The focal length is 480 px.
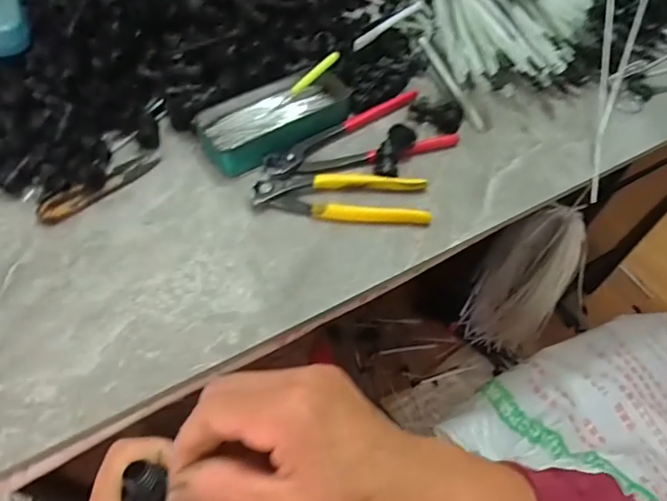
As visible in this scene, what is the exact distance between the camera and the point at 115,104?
0.507 metres

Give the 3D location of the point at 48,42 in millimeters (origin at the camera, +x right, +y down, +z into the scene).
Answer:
(-297, -216, 507)

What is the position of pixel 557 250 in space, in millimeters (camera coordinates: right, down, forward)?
(396, 1, 854)

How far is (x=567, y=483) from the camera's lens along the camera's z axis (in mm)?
252

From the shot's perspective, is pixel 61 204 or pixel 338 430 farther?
pixel 61 204

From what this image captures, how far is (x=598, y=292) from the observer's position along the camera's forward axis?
136.0 cm

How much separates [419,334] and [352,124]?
0.814 meters

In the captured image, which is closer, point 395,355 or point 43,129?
point 43,129

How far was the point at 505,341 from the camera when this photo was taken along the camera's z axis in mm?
1120

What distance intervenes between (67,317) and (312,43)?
0.377 metres

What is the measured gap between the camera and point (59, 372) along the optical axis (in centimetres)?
36.0

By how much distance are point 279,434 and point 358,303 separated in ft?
0.738

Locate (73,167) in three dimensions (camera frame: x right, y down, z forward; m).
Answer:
(-0.238, -0.076, 0.446)

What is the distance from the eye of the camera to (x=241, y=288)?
40.2 cm

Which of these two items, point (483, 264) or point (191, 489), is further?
point (483, 264)

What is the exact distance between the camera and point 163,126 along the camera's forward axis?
0.514 meters

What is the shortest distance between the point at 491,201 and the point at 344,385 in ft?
0.942

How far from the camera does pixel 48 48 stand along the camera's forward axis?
50.3 cm

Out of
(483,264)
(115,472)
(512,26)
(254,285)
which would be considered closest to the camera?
(115,472)

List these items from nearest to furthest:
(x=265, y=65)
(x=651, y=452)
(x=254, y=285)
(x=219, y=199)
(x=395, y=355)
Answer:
(x=254, y=285) → (x=219, y=199) → (x=265, y=65) → (x=651, y=452) → (x=395, y=355)

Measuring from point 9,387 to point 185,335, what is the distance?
128 millimetres

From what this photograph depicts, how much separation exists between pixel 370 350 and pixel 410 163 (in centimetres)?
83.6

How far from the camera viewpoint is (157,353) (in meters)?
0.369
